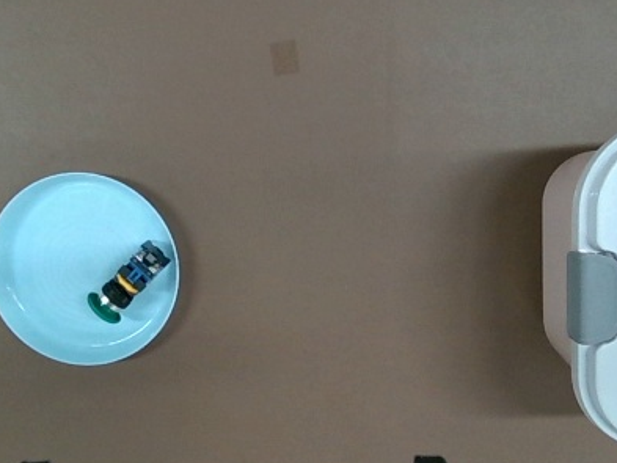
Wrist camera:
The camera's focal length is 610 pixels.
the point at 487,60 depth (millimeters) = 554
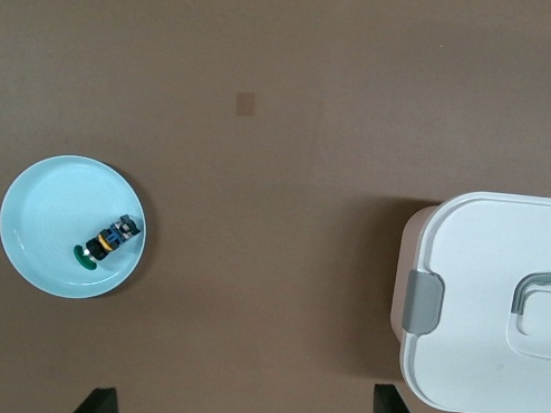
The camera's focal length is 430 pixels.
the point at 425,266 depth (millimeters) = 433
